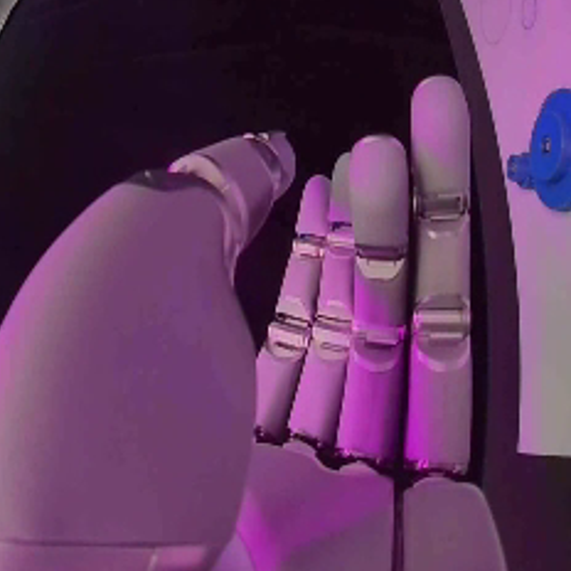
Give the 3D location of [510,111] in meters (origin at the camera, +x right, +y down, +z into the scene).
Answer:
(0.200, -0.112, 0.245)

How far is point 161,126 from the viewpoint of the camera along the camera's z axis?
30.33 inches

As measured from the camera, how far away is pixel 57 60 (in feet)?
2.879

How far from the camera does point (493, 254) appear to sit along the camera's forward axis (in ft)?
0.994

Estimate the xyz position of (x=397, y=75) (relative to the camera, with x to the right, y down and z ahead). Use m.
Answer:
(0.295, -0.409, 0.760)

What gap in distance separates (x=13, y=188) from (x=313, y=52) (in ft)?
3.067

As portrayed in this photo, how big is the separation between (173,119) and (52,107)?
46.9cm

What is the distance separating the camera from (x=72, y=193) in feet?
2.453

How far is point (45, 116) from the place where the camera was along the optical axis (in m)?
0.821

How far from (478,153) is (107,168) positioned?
805 millimetres

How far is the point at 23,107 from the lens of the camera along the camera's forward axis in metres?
0.844

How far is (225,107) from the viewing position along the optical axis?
2.518 ft

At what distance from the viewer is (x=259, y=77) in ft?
2.563

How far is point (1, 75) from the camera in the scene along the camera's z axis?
907mm

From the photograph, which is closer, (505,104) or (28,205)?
(505,104)

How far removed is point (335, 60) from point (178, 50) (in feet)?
1.458

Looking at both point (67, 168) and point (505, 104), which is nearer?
point (505, 104)

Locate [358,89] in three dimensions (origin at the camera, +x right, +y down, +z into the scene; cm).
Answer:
(18.7, -37.1, 75.5)

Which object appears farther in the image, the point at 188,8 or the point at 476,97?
the point at 188,8

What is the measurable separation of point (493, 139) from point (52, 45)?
1.352m

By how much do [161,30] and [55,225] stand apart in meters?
0.571
